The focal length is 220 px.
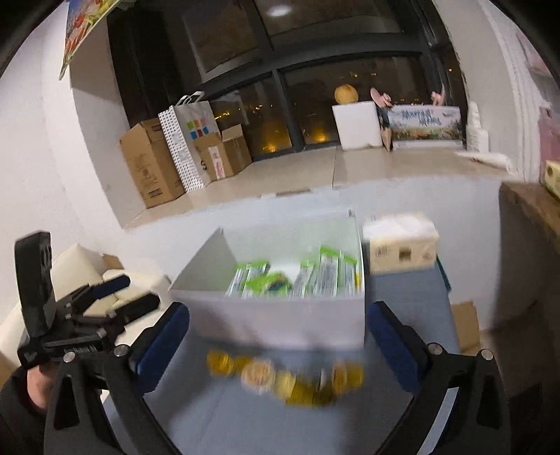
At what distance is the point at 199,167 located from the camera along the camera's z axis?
2.795 feet

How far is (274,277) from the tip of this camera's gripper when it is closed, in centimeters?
29.1

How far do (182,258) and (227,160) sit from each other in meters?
0.436

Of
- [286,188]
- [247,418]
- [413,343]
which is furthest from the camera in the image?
[286,188]

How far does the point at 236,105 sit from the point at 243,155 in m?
0.285

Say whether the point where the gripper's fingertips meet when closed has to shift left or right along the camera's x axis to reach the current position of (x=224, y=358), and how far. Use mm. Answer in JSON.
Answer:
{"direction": "left", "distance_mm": 80}

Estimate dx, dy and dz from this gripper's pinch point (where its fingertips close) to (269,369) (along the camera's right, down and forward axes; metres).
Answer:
(-0.009, 0.130, 0.116)

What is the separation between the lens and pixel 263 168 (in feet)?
2.754

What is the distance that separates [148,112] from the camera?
3.085ft

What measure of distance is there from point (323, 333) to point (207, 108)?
3.591 feet

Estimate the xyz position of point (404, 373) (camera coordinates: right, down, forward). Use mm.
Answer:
(51, 53, 63)

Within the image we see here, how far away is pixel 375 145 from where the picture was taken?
0.684 m

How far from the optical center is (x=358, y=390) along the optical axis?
0.211 meters

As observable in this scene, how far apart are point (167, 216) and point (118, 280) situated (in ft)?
1.669

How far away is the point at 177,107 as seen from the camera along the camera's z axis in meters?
0.708

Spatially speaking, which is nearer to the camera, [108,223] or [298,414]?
[298,414]

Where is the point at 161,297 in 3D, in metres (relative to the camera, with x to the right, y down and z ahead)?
(-0.505, 0.244, 0.836)

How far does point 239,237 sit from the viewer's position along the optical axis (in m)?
0.464

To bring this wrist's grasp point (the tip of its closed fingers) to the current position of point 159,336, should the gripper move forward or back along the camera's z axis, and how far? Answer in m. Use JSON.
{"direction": "back", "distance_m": 0.052}

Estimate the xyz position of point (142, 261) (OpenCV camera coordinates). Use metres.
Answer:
(-0.637, 0.093, 0.888)

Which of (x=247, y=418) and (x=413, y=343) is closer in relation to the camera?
(x=413, y=343)

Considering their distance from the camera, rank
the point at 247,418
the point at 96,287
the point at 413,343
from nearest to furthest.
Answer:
the point at 413,343, the point at 96,287, the point at 247,418

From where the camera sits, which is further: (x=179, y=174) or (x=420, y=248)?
(x=179, y=174)

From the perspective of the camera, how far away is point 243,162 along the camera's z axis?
944 mm

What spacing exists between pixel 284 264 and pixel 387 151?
0.520 m

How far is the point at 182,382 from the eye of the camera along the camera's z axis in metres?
0.278

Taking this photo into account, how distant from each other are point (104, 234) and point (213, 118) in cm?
84.8
